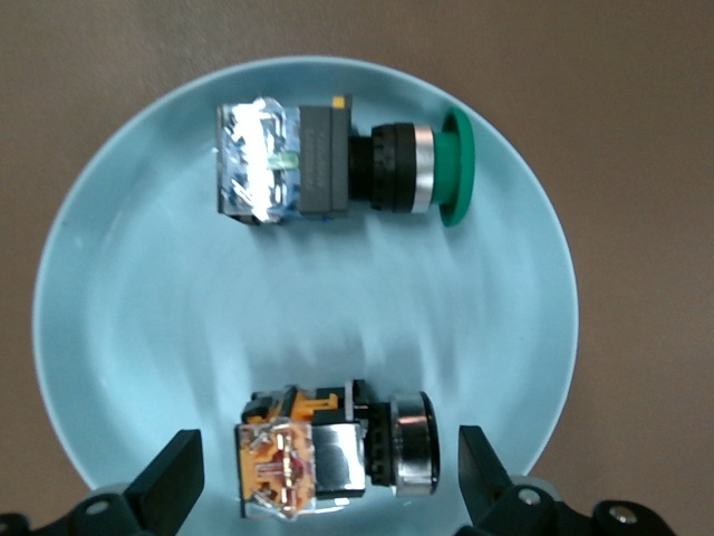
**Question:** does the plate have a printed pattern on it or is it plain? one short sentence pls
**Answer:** the plate looks plain, with just some soft shadows and reflections on it.

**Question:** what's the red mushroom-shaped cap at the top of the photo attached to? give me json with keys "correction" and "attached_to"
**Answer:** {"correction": "the cap is green, not red", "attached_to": "a push button part with a silver ring, a black collar and a grey and clear body"}

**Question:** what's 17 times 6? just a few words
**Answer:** it's 102

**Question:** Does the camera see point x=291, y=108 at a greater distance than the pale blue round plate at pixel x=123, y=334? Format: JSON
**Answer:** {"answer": false}

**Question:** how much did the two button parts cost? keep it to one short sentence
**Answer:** i can't tell what they cost from a photo.

